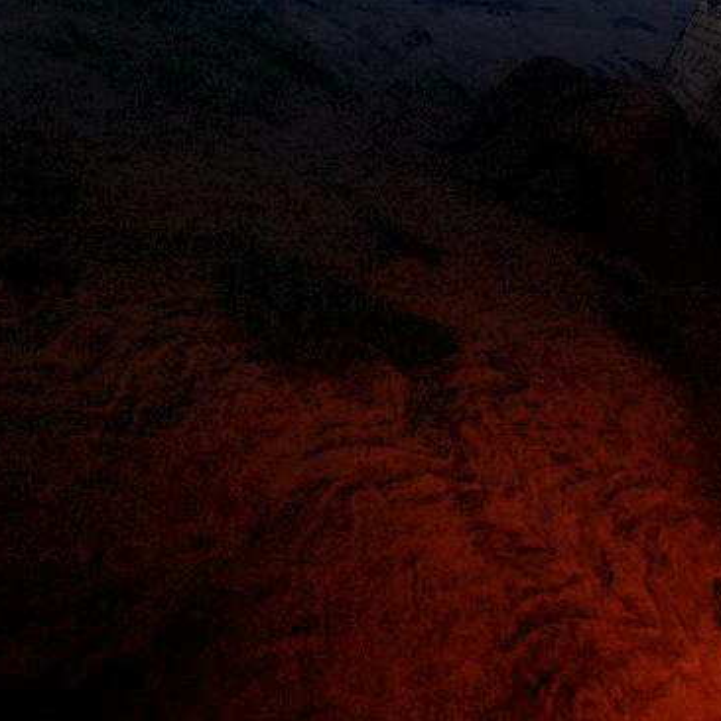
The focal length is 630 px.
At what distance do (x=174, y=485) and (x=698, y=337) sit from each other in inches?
212

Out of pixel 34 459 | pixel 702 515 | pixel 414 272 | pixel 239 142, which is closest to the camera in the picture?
pixel 34 459

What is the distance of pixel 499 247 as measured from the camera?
22.0 ft

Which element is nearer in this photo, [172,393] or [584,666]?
[584,666]

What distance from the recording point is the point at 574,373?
515cm

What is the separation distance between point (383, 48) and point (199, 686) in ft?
43.9

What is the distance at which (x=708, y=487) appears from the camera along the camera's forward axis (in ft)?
14.6

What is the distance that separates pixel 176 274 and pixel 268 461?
1.80 m

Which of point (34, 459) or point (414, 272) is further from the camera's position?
point (414, 272)

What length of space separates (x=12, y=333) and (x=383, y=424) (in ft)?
7.33

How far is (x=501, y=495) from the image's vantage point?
3810 mm

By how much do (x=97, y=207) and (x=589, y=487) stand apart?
4179mm

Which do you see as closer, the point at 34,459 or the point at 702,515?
the point at 34,459

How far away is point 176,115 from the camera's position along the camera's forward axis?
22.7 ft

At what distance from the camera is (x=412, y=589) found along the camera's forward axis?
3157 millimetres

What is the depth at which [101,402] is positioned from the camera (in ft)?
11.4

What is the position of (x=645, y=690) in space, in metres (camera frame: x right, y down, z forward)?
(1.37, 1.56, 3.09)

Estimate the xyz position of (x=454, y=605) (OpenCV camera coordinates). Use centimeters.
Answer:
(46, 118, 317)

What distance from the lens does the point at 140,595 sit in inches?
108

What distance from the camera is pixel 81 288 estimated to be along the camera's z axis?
163 inches

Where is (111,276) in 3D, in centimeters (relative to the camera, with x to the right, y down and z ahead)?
(-169, -59, 433)

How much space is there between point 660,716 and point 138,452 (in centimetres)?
280

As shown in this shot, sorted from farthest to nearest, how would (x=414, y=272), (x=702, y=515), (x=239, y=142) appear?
(x=239, y=142) > (x=414, y=272) > (x=702, y=515)
